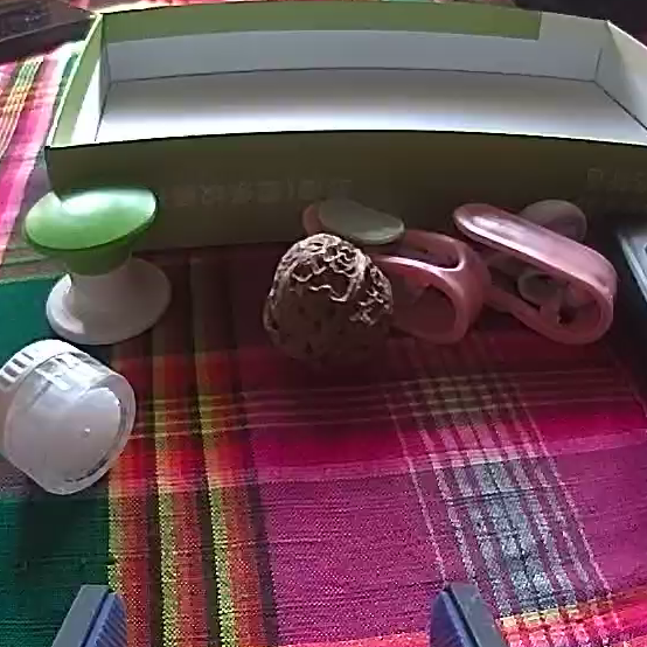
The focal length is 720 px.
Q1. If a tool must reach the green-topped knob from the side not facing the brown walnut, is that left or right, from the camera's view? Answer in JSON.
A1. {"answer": "left"}

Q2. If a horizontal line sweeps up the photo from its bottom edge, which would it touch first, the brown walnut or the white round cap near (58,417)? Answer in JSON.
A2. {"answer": "the white round cap"}

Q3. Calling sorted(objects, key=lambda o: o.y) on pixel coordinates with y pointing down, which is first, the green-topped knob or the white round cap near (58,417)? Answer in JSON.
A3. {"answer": "the green-topped knob"}

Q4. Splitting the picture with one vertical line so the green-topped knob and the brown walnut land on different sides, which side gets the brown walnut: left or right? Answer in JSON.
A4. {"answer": "right"}

